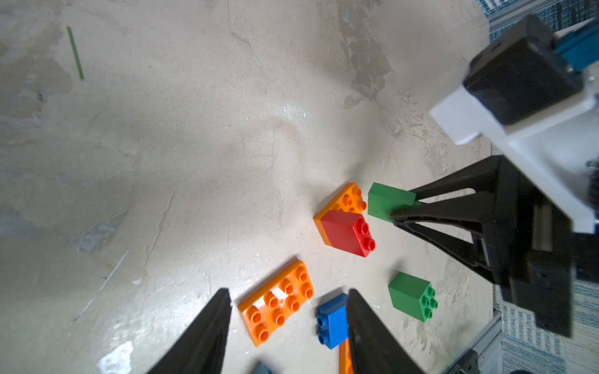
(1) Camera frame question: should the TCP go up or down to point at the blue brick near (331,320)?
Solution: down
(2) Please estimate the fingertips' distance from the narrow green brick near (410,290).
Solution: ~22.5 centimeters
(3) Would a 3 centimeters advance of the TCP along its approach vector fall short of the orange brick near (271,305)?
Solution: yep
(4) in gripper frame, up/down to the orange brick near (271,305)?
Solution: 6.6 centimeters down
(5) State the lateral offset of the orange brick near (271,305) with respect to the gripper tips.
Solution: 1.4 centimeters left
